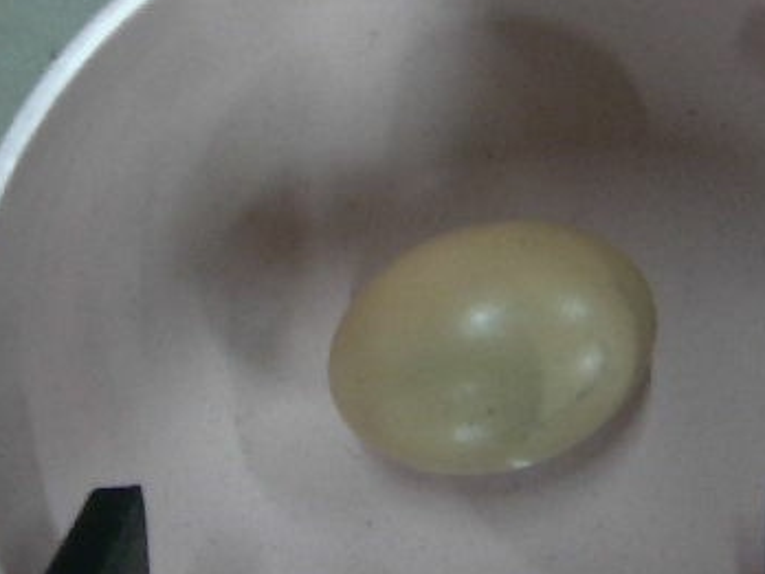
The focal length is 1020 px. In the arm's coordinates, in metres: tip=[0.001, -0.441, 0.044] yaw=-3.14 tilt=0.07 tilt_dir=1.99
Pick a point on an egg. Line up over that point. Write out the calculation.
Egg: at (500, 339)
Spot straight below the gripper: (442, 471)
Gap right in the picture ≈ 0.010 m
Gap up in the picture ≈ 0.023 m
Picture right, in the arm's axes = (cos(yaw), sin(yaw)) = (cos(-3.14), sin(-3.14)) = (-1.000, -0.002)
Picture up, in the arm's axes = (-sin(yaw), cos(yaw)) = (0.002, -1.000)
Move = gap right × picture right + gap up × picture up = 0.010 × (-1.000, -0.002) + 0.023 × (0.002, -1.000) = (-0.010, -0.023) m
Target = tip + move = (0.001, -0.441) + (-0.010, -0.023) = (-0.009, -0.464) m
Length of the move = √((-0.010)² + (-0.023)²) = 0.025 m
Already lined up (within 0.02 m)? 0.025 ≥ 0.02, so no
